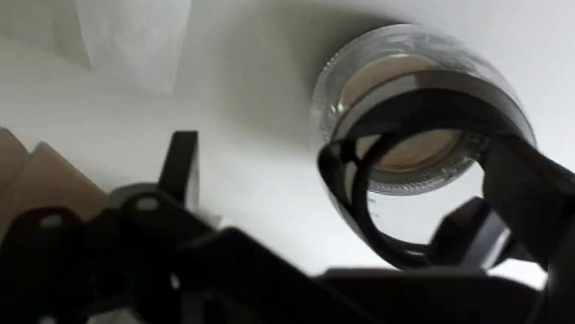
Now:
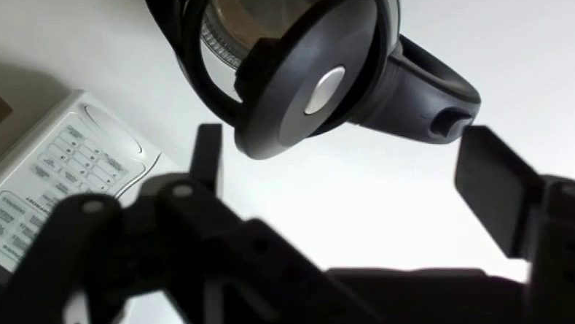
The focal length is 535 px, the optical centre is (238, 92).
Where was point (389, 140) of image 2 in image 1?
hidden
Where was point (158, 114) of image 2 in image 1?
[289, 231]
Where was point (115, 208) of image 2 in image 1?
on the gripper
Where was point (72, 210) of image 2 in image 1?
on the gripper
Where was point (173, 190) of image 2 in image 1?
on the gripper
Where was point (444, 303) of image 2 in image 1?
on the gripper
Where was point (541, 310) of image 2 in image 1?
on the gripper
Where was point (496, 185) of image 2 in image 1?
on the gripper
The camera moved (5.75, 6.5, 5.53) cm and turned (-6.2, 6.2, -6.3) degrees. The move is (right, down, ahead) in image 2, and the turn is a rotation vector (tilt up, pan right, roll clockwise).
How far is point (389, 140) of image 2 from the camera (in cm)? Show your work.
Same point in image 1: hidden, so can't triangulate
Depth: about 51.9 cm
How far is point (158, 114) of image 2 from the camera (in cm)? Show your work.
Same point in image 1: (289, 231)
Lens distortion: small
Without the rotation = (289, 231) rotated by (6.2, -6.2, 6.3) degrees = (219, 172)
Parallax in x = 219 - 158 = 61 px
Pixels from centre = 219 - 238 = -19 px
Depth = (focal length * move right - pixels from centre * move ahead) / parallax = (535 * 5.75 - (-19) * 5.53) / 61 = (3076.25 - (-105.07)) / 61 = 3181.32 / 61 = 52.2 cm
